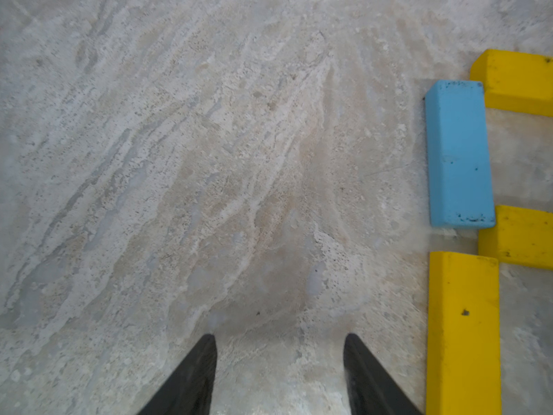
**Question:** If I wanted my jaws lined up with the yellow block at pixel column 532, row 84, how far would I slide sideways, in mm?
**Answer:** Right by 156 mm.

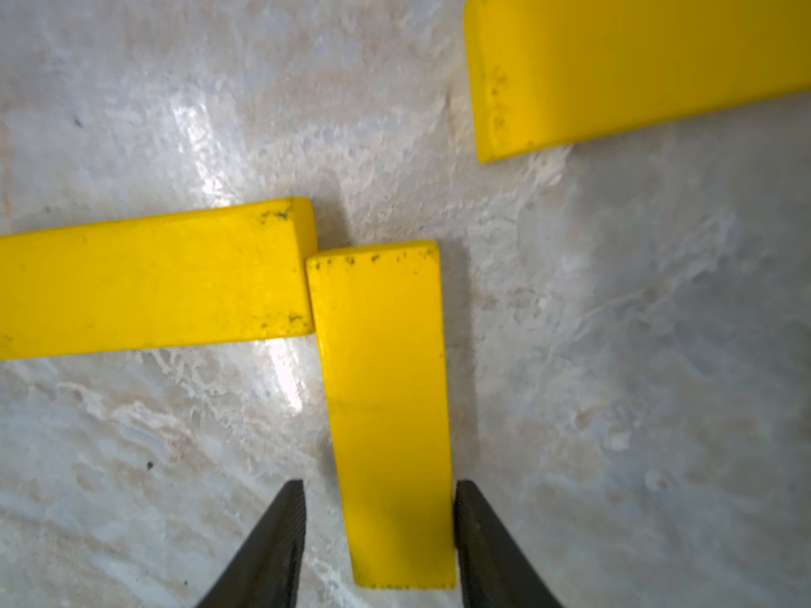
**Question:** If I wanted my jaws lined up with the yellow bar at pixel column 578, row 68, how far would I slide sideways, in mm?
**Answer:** Right by 36 mm.

